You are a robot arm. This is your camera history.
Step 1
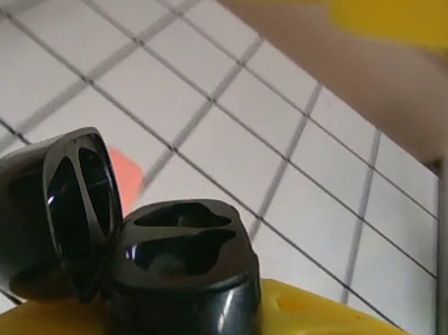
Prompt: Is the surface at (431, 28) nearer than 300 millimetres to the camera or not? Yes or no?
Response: Yes.

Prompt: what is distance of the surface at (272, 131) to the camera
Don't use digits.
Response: Five hundred seventy-four millimetres.

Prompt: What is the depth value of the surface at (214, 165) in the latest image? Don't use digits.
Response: Four hundred eighty-nine millimetres.

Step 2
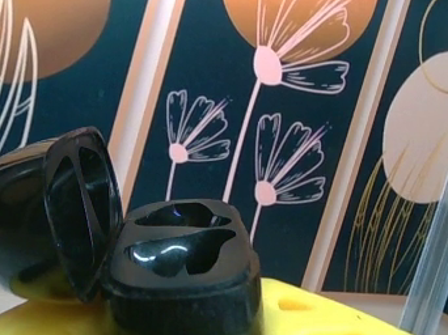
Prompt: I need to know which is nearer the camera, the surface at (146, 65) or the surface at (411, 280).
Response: The surface at (146, 65).

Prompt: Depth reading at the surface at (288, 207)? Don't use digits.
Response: Seven hundred forty-one millimetres.

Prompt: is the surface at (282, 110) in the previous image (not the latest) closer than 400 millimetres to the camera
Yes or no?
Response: No.

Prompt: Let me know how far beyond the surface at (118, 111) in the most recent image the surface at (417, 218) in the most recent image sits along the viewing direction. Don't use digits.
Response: Three hundred twenty-eight millimetres.

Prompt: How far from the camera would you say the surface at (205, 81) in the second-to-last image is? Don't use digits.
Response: Five hundred sixty-one millimetres.

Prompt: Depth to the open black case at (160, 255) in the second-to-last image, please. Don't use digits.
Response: Seventy-nine millimetres.

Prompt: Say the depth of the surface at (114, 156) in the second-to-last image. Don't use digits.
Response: Three hundred ninety-six millimetres.

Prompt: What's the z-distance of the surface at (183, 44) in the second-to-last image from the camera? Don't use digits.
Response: Five hundred eighty-two millimetres.

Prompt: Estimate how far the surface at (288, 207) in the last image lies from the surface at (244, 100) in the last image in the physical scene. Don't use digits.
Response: One hundred seventy-seven millimetres.

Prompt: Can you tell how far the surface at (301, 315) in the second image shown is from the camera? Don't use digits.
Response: Eighty-one millimetres.

